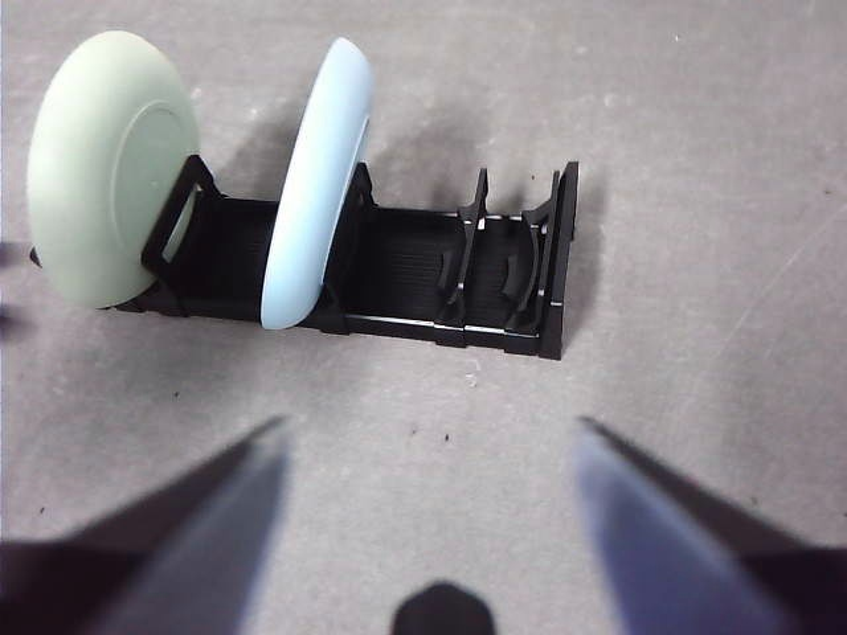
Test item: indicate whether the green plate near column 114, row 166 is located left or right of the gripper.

left

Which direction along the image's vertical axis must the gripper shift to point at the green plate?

up

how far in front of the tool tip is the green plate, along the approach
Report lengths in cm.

about 27.5 cm

